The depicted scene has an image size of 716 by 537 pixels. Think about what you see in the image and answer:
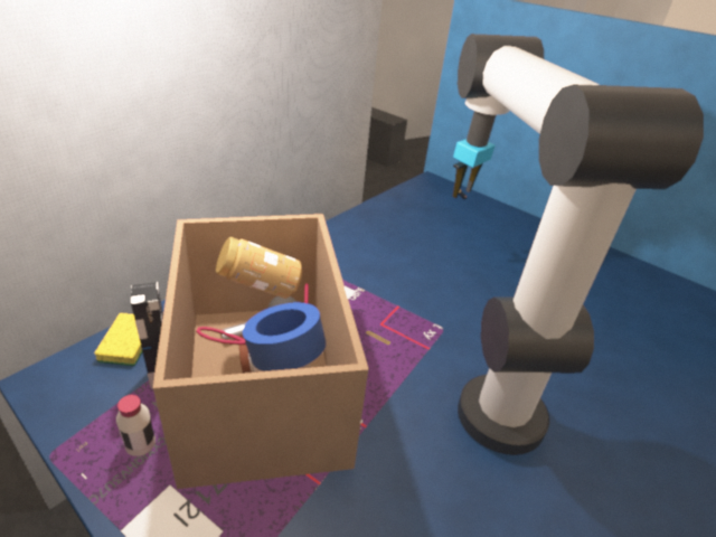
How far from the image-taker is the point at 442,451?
31.82 inches

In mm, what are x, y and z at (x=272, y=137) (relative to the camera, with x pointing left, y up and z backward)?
(244, 371, -1420)

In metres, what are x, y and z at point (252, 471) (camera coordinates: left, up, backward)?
(0.153, -0.292, -0.720)

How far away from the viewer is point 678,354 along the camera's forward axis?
41.02 inches

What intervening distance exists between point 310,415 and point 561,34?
1.066 m

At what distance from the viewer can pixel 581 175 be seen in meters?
0.545

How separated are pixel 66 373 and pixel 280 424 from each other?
1.474ft

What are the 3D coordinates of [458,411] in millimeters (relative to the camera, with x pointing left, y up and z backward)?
(-166, -240, -865)

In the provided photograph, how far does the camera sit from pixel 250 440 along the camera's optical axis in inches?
26.60

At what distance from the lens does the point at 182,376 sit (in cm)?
75.9

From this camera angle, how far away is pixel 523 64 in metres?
0.771

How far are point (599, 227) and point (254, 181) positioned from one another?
3.420ft

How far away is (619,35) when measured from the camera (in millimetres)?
1145

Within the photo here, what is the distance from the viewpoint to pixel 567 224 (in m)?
0.608

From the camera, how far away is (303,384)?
2.065 feet

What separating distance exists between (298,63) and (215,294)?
735mm

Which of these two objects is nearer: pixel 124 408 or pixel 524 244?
pixel 124 408

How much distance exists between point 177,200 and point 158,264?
0.597ft

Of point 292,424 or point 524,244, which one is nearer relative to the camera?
point 292,424

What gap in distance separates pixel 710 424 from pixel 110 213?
1259 millimetres
